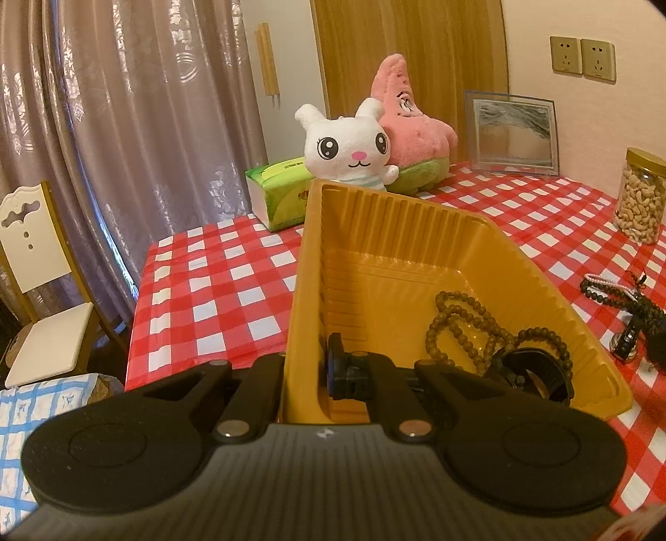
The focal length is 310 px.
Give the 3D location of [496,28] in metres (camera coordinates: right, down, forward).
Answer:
(0.429, -0.588, 0.518)

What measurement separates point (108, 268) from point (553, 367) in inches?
63.74

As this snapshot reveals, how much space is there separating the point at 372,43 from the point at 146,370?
0.62 meters

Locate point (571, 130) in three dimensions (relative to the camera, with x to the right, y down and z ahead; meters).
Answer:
(0.570, -0.309, 0.498)

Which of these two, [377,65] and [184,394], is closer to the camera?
[184,394]

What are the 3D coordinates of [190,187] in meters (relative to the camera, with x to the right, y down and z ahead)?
(-0.608, -0.344, 1.276)

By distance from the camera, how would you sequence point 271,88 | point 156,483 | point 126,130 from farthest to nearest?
point 126,130 → point 271,88 → point 156,483

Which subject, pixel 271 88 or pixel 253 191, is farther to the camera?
pixel 271 88

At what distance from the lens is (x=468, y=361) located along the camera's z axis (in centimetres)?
21.2

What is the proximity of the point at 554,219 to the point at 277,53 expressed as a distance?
75.0 cm

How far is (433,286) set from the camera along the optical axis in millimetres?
292

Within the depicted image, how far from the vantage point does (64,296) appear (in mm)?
1170

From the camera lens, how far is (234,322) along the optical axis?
0.31 metres

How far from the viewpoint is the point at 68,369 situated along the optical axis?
683mm

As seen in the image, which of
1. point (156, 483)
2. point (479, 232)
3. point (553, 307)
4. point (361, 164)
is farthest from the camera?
point (361, 164)

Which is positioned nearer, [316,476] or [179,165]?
[316,476]

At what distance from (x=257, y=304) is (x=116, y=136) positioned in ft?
4.05

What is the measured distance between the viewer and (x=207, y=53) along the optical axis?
1.00 metres

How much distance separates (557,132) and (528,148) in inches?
5.04

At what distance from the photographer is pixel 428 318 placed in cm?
25.3

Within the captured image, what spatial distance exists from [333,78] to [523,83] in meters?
0.51

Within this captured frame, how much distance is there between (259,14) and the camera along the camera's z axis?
719mm

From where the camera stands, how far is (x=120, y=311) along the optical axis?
4.461ft
